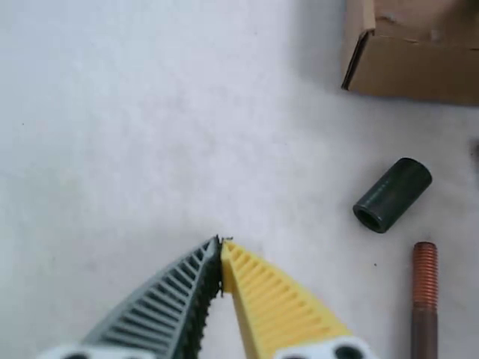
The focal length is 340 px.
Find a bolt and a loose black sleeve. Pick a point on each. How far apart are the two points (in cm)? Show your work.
Bolt: pixel (424, 292), depth ≈ 14.2 cm
Loose black sleeve: pixel (393, 194), depth ≈ 14.9 cm
Difference across the image ≈ 4.2 cm
Depth difference = 14.9 − 14.2 = 0.7 cm
Straight-line distance = √(difference across the image² + depth difference²) = √(4.2² + 0.7²) = 4.3 cm
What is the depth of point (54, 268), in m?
0.164
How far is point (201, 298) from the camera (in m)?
0.101
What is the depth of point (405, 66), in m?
0.155
